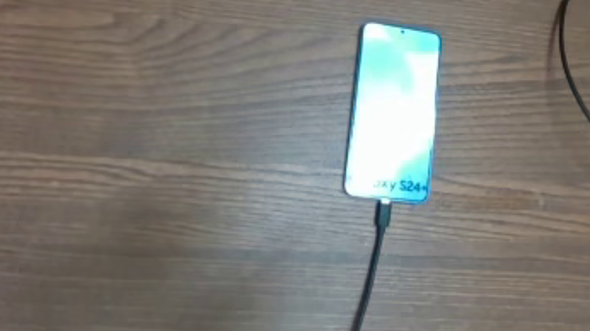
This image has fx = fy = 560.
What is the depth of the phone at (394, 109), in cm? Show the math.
Actual span ≈ 15.6 cm
Edge pixels: (385, 198), (404, 27)
Span in the image = √((404 − 385)² + (198 − 27)²) = 172 px
Distance = focal length × actual span / span in the image = 560 × 15.6 / 172 = 50.8 cm
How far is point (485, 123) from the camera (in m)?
0.517
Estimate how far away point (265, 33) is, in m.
0.487
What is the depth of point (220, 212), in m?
0.464
